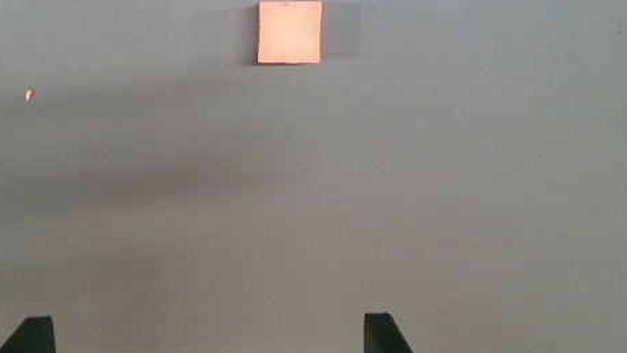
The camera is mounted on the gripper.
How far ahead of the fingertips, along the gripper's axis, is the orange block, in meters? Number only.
0.382
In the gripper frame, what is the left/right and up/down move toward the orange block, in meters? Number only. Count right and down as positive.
[0.058, -0.127]
